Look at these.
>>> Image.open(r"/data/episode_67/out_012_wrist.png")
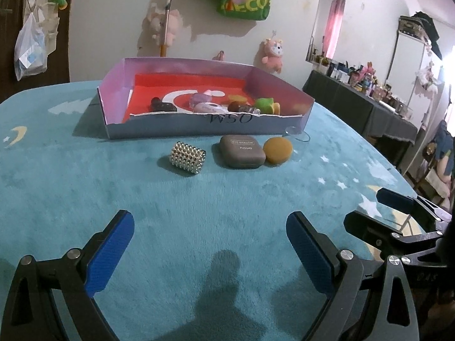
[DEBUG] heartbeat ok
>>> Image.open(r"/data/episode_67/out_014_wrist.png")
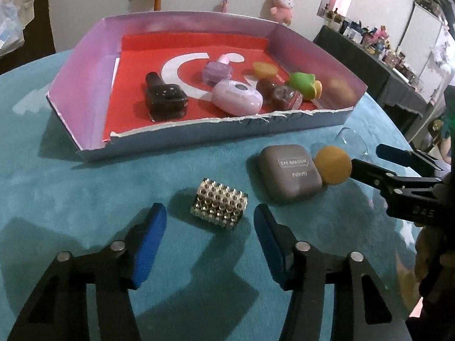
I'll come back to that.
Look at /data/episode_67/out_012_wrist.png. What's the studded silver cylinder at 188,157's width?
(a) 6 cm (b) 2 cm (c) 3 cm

(c)

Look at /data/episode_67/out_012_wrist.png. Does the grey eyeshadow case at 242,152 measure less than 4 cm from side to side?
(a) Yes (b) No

(b)

